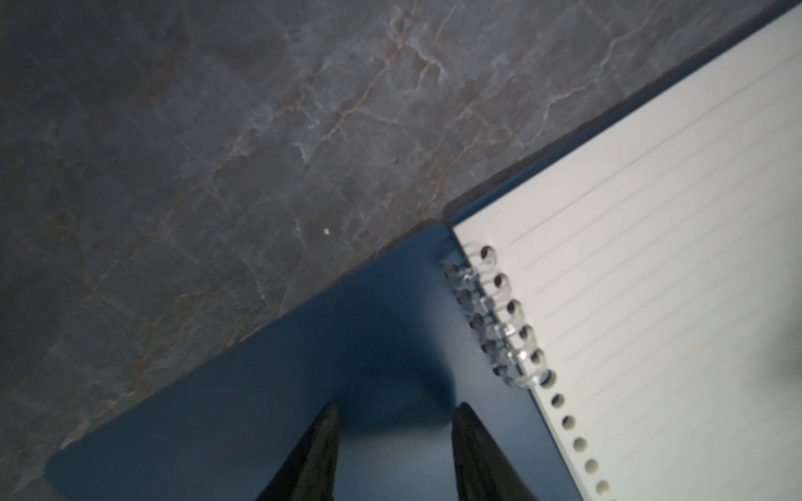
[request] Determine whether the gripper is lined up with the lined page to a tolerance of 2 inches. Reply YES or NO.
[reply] NO.
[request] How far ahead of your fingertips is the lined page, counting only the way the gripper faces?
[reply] 1.1 inches.
